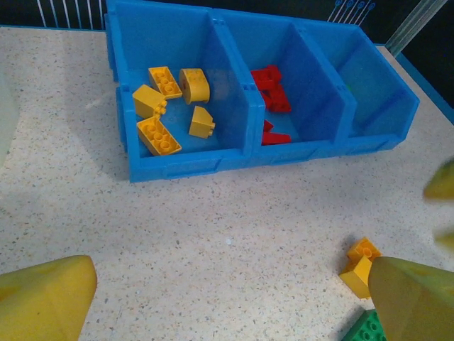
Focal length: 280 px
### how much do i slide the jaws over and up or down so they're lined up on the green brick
Translate 162 mm right and 240 mm down.

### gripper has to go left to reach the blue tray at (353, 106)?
No

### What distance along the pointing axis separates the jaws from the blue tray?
325 mm or so.

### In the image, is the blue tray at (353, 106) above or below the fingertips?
In the image, the blue tray at (353, 106) is above the fingertips.

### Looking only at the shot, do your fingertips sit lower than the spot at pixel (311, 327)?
No.

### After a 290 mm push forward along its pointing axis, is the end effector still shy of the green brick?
No

